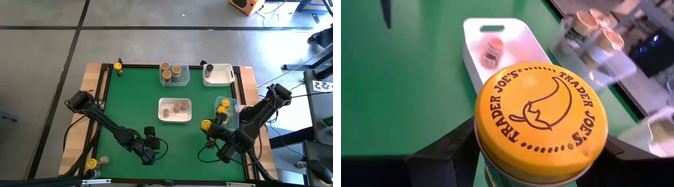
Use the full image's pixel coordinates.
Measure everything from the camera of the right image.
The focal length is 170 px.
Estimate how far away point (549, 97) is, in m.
0.070
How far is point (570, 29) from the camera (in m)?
0.408
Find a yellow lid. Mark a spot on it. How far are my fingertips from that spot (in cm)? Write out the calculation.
Where the fingertips would meet: at (523, 122), depth ≈ 10.9 cm
Yellow lid: at (541, 117), depth ≈ 6.5 cm
Forward = object depth - fingertip depth = 6.5 - 10.9 = -4.4 cm
Right of the fingertips ≈ 0.3 cm
Down from the fingertips ≈ -0.9 cm
Total distance = √(forward² + right² + down²) = √((-4.4)² + 0.3² + (-0.9)²) = 4.5 cm
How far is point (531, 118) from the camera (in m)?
0.065
